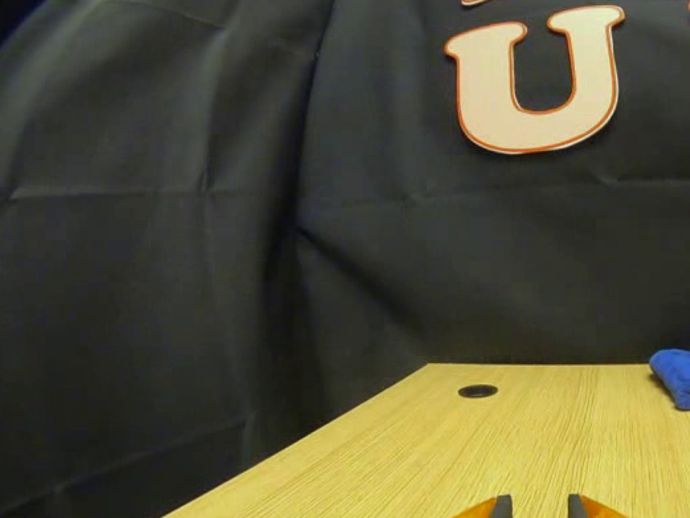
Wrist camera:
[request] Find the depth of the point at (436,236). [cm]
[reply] The camera is 74.2 centimetres from the point at (436,236).
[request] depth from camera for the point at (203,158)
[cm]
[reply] The point at (203,158) sits about 67.8 centimetres away.
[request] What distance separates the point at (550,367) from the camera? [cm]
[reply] It's about 61.2 centimetres away.
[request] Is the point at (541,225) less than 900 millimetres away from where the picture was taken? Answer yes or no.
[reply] yes
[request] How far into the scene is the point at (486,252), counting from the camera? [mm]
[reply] The point at (486,252) sits about 684 millimetres away.
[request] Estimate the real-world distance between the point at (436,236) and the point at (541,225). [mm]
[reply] 189 millimetres or so.
